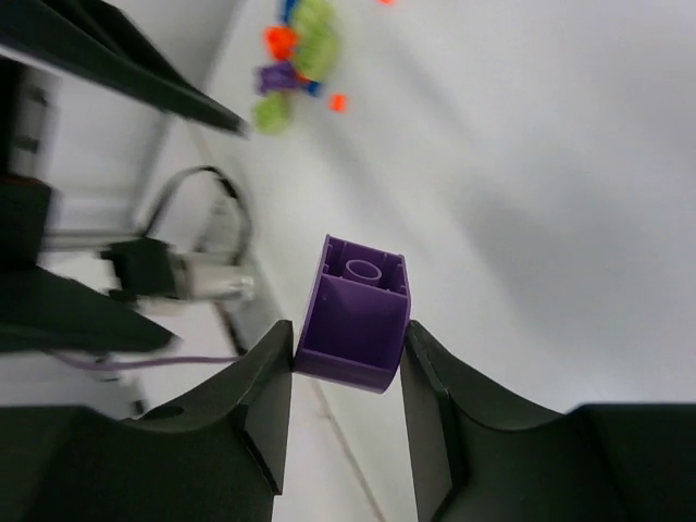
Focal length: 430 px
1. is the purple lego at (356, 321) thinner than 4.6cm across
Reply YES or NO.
YES.
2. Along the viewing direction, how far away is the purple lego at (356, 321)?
13.9cm.
